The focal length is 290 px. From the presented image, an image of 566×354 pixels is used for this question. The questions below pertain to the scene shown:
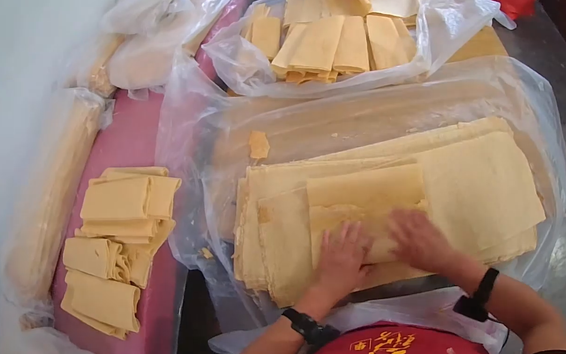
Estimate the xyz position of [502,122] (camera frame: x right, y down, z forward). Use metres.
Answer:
(0.597, -0.134, 0.606)

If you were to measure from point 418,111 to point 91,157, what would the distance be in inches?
42.12

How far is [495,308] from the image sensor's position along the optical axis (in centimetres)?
34.4

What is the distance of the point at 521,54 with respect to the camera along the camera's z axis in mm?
1092

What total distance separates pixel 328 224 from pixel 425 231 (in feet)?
0.70

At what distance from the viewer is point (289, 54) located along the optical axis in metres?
0.80

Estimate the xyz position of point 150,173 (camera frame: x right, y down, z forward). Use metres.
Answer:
(-0.327, 0.000, 0.653)

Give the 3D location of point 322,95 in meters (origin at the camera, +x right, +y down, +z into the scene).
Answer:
(0.109, -0.229, 0.774)

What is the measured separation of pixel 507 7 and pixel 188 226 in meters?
2.09

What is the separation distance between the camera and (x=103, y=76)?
0.84 meters

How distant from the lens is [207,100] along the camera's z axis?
29.11 inches

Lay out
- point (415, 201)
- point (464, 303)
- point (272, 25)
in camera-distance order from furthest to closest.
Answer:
point (272, 25), point (415, 201), point (464, 303)

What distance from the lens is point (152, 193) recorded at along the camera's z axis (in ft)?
2.02

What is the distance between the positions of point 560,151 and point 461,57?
1.433 feet

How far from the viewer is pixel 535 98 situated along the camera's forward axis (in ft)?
1.99

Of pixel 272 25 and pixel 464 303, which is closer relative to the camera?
pixel 464 303

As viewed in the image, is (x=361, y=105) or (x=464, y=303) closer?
(x=464, y=303)

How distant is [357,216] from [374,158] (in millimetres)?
146

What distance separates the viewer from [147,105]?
0.85 meters

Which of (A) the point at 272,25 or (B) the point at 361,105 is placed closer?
(B) the point at 361,105

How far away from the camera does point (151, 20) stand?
77.5cm

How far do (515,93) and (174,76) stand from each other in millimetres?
997

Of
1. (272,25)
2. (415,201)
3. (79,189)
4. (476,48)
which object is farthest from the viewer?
(272,25)
